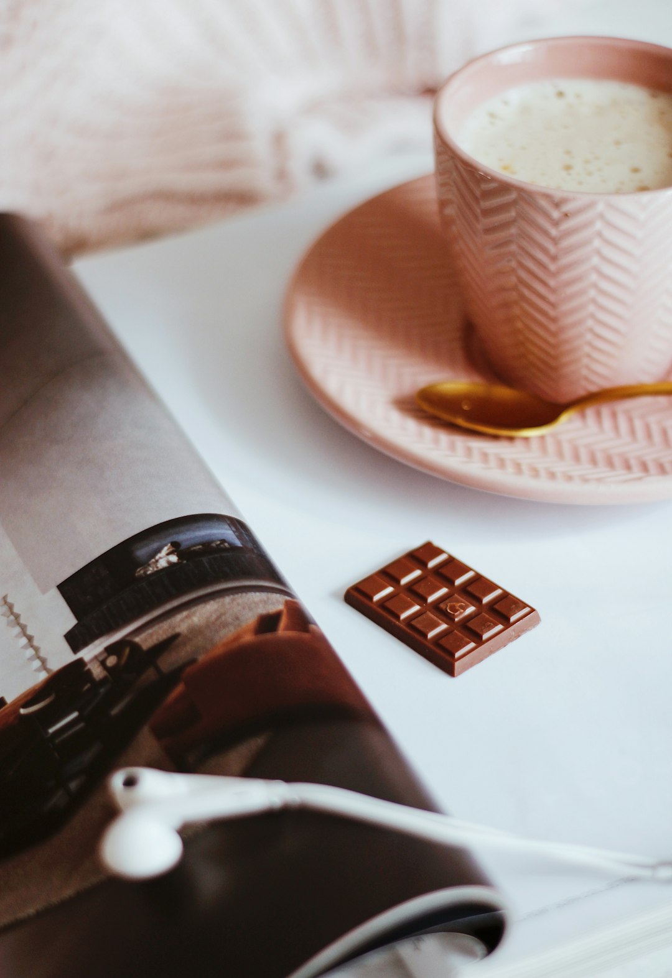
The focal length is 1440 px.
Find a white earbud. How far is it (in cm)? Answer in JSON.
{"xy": [172, 811], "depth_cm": 27.1}
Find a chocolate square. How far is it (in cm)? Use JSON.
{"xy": [441, 607], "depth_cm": 33.9}
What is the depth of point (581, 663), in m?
0.33
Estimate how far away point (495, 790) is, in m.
0.31
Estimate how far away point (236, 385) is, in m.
0.43
